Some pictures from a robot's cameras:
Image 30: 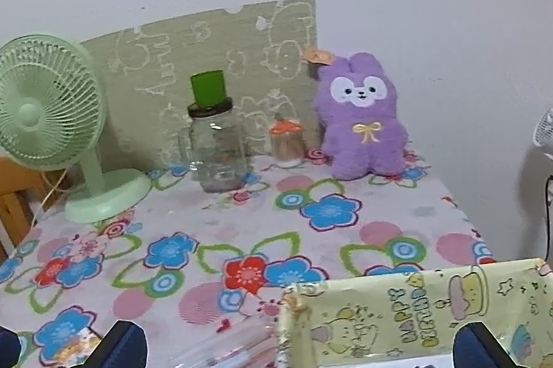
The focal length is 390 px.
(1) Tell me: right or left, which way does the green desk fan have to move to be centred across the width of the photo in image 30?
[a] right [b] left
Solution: a
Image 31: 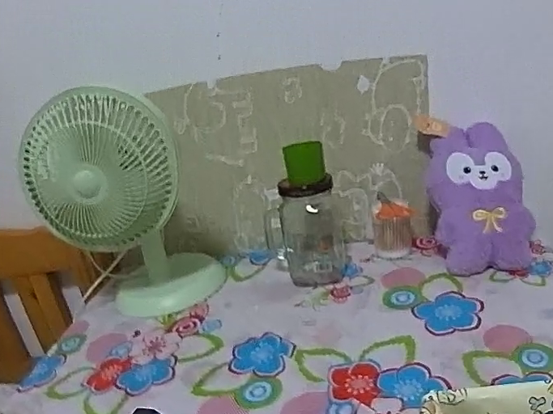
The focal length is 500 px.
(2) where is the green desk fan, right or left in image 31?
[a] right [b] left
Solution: b
